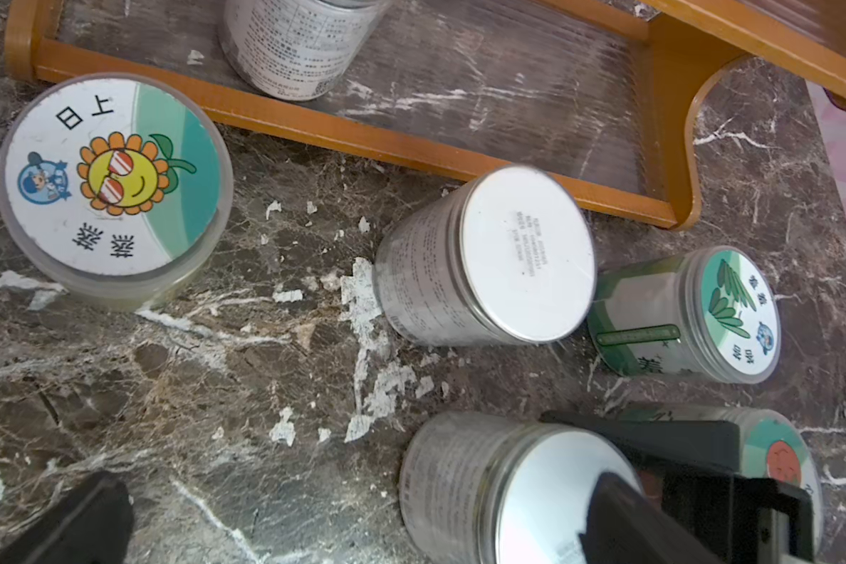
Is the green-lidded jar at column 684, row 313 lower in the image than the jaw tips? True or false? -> False.
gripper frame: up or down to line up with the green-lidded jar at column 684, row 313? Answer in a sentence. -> It's down.
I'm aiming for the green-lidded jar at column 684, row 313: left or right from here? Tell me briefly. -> Right!
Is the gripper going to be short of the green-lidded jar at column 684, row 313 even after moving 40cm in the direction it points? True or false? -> False.
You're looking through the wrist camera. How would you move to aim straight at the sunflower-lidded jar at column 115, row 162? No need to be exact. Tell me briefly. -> Just 9cm to the left and 3cm up.
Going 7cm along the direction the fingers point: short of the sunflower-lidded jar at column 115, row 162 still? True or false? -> True.
